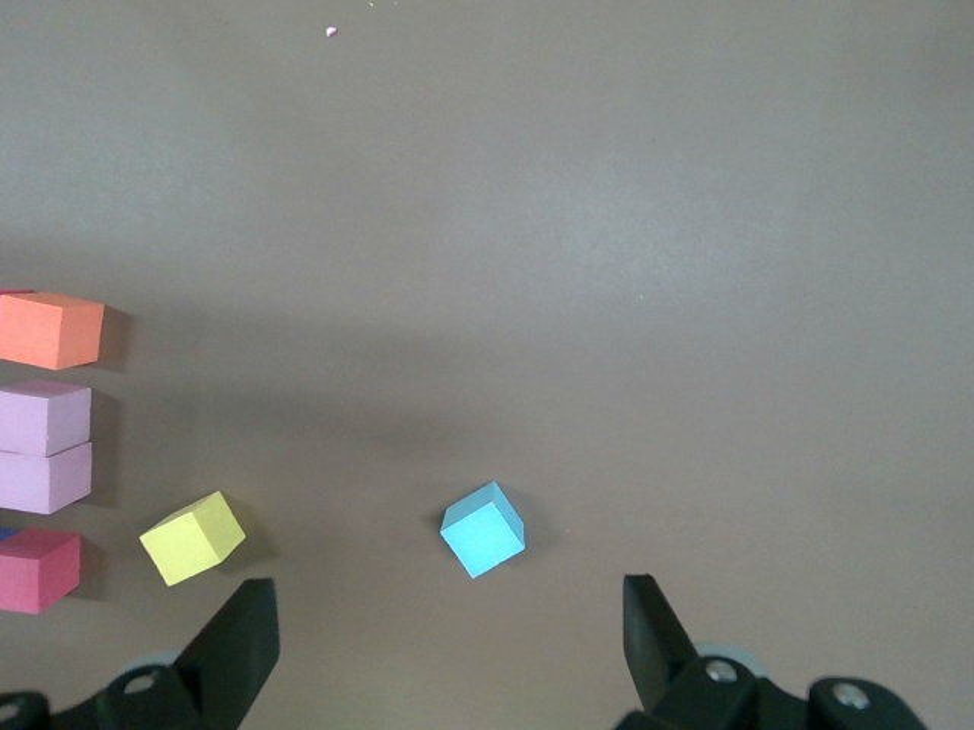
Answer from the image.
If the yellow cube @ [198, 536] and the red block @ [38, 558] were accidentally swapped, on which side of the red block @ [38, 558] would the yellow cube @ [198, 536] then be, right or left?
left
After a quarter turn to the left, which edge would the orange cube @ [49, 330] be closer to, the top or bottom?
bottom
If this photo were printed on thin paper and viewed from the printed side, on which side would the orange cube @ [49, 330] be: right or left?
left
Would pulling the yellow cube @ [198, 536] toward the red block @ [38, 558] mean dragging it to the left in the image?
yes
